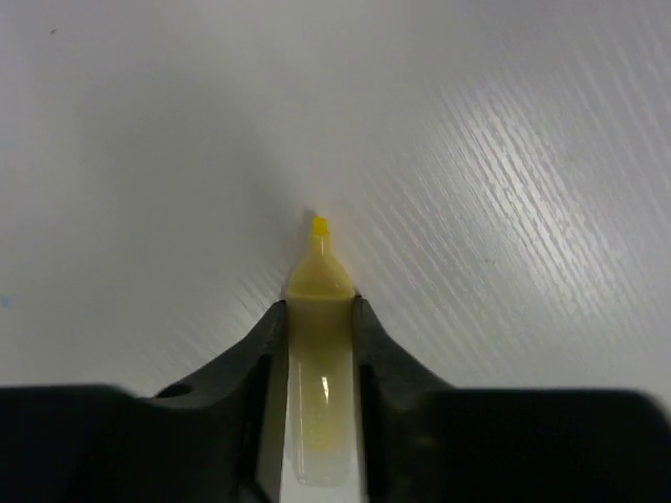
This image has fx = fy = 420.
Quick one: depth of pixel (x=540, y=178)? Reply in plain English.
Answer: Looks like 137 mm.
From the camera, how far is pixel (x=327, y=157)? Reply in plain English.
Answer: Roughly 138 mm.
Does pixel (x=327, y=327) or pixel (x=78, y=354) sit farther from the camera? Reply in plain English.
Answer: My answer is pixel (x=78, y=354).
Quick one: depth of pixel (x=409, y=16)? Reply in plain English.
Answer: It's roughly 126 mm from the lens.
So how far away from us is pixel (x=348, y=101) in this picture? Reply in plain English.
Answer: 133 mm, roughly.
